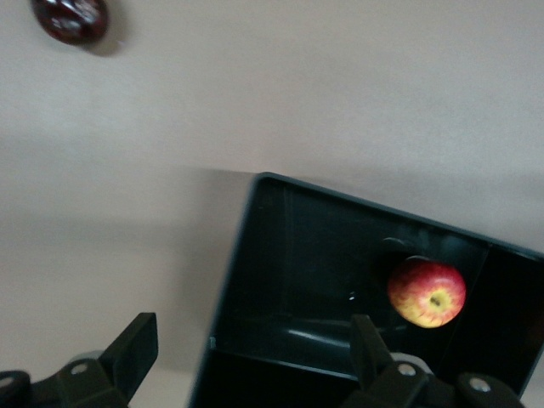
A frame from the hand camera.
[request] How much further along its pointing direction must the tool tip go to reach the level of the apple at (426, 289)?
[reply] 176 millimetres
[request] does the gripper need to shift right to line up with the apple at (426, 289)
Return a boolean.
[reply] True
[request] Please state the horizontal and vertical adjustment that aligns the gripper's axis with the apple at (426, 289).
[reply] Right: 168 millimetres / down: 39 millimetres
